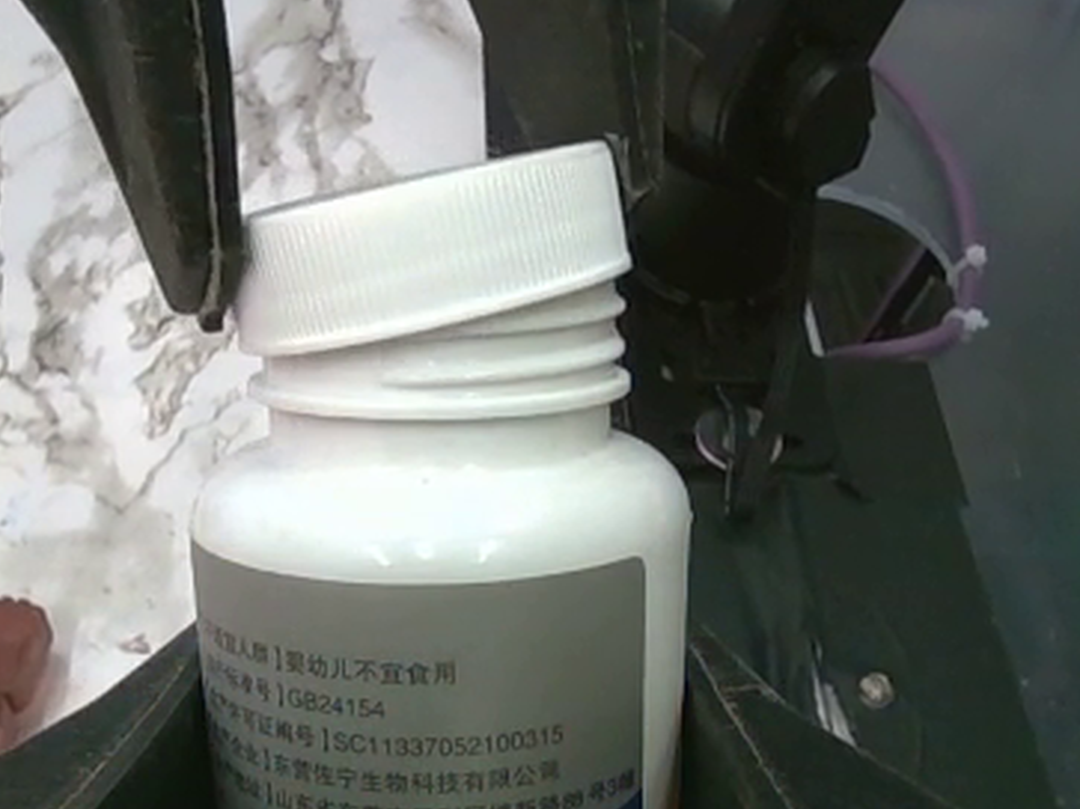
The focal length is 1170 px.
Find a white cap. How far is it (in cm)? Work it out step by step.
Location: (450, 248)
Edges: (239, 292), (620, 212)
Size in pixels = √((620 − 239)² + (292 − 212)²) = 389 px
Real size ≈ 3.4 cm
Distance from the camera = focal length × real size ÷ size in pixels = 1170 × 3.4 ÷ 389 = 10.2 cm
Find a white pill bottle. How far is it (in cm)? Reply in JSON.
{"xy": [444, 560], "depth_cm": 9.5}
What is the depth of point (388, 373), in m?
0.10
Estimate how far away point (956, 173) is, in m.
0.50
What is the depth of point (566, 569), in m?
0.10
